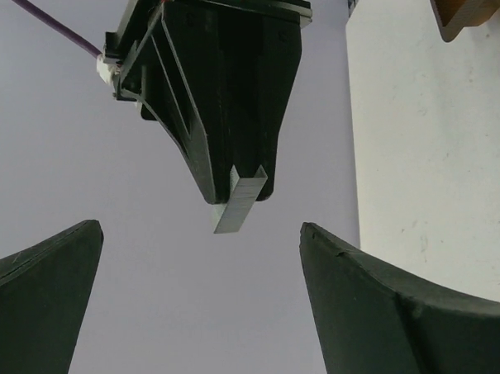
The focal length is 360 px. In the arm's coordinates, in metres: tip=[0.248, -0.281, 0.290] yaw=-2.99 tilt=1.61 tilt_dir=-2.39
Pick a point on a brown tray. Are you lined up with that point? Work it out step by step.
Brown tray: at (465, 5)
Spot straight below the gripper: (217, 230)
Offset right in the picture ≈ 0.216 m
Offset up in the picture ≈ 0.164 m
Picture right, in the arm's axes = (cos(yaw), sin(yaw)) = (cos(-2.99), sin(-2.99)) = (-0.989, -0.151)
Picture up, in the arm's axes = (-sin(yaw), cos(yaw)) = (0.151, -0.989)
Move = offset right * picture right + offset up * picture up = 0.216 * (-0.989, -0.151) + 0.164 * (0.151, -0.989) = (-0.189, -0.195) m
Target = tip + move = (0.248, -0.281) + (-0.189, -0.195) = (0.059, -0.476) m
Distance to move = sqrt((-0.189)^2 + (-0.195)^2) = 0.272 m
Lined up (within 0.02 m)? 0.272 >= 0.02, so no
